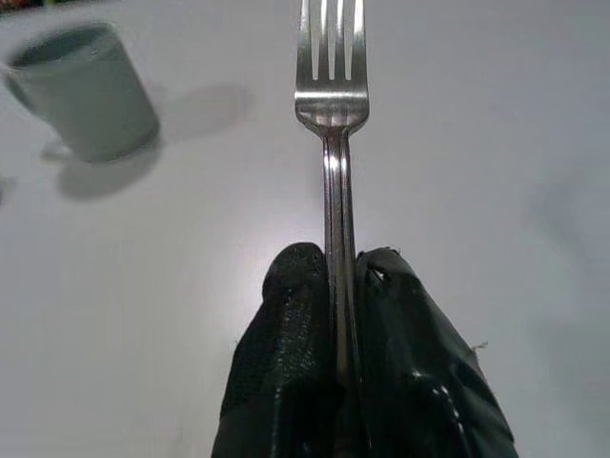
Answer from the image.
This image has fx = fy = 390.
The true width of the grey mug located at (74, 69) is 6.6 centimetres.
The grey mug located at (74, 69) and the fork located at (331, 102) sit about 18.7 centimetres from each other.
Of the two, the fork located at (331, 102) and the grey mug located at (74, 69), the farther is the grey mug.
